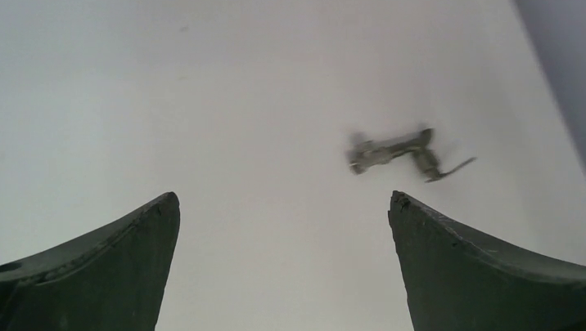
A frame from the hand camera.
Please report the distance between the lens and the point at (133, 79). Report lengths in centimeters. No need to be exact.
45 cm
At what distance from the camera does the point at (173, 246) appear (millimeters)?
142 mm
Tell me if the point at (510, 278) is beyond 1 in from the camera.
yes
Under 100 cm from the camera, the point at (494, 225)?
yes
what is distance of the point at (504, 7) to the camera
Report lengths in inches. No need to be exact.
27 in
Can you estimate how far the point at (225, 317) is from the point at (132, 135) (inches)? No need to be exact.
10 in
